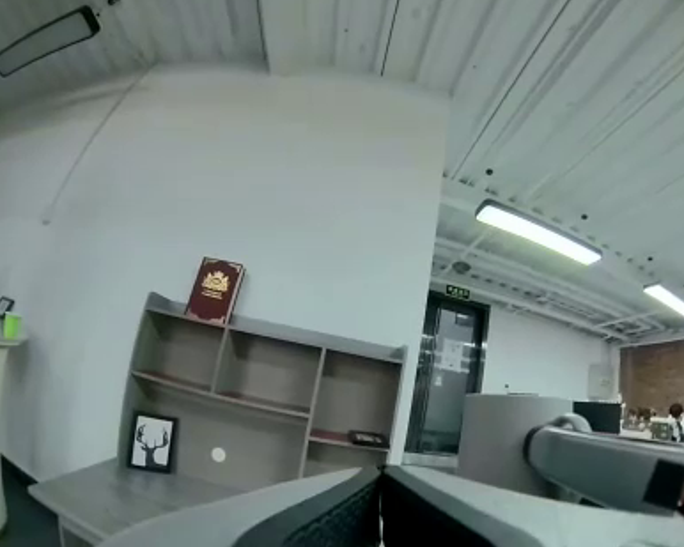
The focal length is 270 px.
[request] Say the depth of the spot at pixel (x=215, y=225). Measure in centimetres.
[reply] It's about 107.0 centimetres away.
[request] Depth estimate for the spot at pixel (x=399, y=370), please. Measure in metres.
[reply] Maybe 0.776 metres.
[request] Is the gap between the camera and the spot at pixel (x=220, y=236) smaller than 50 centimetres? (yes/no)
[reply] No
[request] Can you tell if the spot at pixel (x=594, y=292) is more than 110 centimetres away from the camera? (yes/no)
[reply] Yes
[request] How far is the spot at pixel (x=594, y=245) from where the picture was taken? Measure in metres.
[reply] Around 2.048 metres.
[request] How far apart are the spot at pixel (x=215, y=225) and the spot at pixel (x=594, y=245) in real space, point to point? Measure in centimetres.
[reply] Roughly 316.6 centimetres in a straight line.
